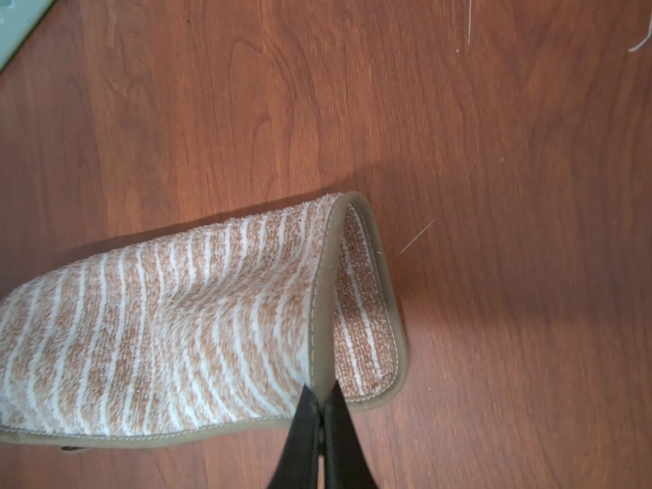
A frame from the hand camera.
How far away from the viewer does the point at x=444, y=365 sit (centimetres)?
15.7 centimetres

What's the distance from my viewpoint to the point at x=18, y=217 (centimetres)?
24.1 centimetres

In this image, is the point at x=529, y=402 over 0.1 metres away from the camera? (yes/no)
yes

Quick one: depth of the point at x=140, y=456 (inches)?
8.4 inches

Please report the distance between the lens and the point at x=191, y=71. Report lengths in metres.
0.195 metres

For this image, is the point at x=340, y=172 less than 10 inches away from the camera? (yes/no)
yes

